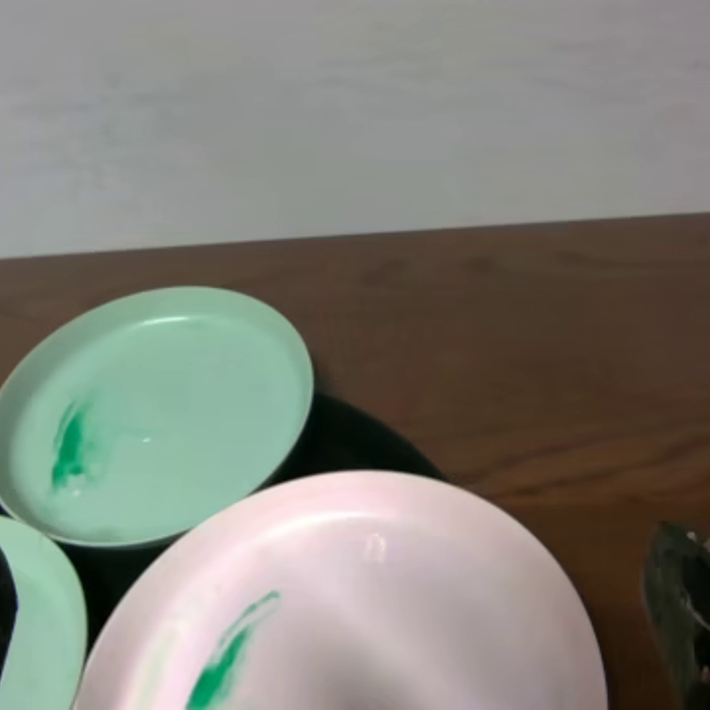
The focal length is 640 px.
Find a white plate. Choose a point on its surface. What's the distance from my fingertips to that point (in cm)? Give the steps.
Where the fingertips would meet: at (308, 587), depth: about 9.5 cm
White plate: at (361, 592), depth: about 26.2 cm
Ahead = object depth - fingertip depth = 26.2 - 9.5 = 16.7 cm
Right of the fingertips: about 2.2 cm
Down from the fingertips: about 6.4 cm
Total distance = sqrt(ahead^2 + right^2 + down^2) = sqrt(16.7^2 + 2.2^2 + 6.4^2) = 18.0 cm
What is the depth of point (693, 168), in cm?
55.4
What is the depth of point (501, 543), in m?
0.253
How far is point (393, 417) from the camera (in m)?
0.382
